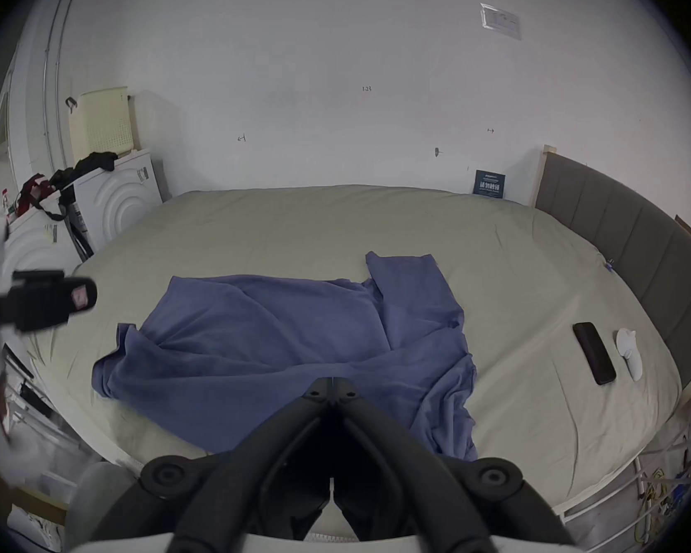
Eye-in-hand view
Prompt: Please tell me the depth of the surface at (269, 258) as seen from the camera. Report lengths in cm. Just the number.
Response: 53.2

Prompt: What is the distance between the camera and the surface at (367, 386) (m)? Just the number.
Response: 0.267

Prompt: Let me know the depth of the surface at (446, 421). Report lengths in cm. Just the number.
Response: 20.4

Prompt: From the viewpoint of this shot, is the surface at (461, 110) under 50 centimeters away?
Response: No

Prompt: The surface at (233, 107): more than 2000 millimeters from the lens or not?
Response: No

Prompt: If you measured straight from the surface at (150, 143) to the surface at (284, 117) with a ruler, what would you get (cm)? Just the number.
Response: 96.7

